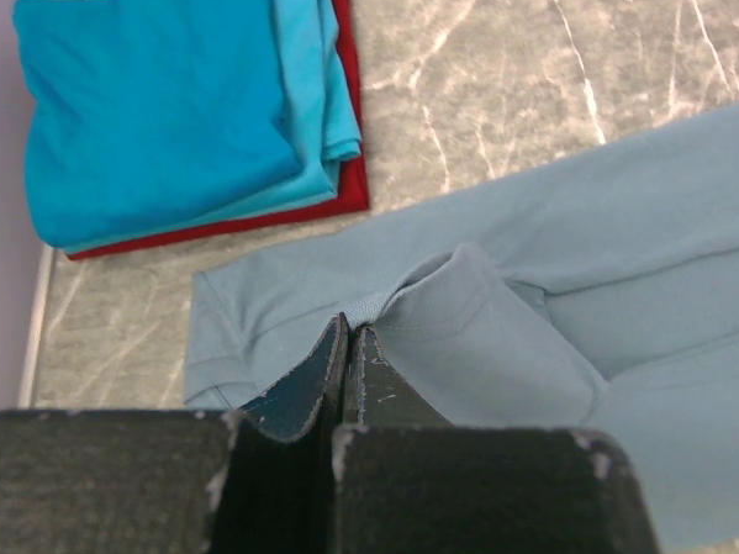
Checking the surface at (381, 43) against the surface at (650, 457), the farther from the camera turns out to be the surface at (381, 43).
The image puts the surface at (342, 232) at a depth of 0.382 metres.
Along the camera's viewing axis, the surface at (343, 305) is 0.372 metres out.
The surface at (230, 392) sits 0.376 metres from the camera.
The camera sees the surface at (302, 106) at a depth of 0.353 metres.
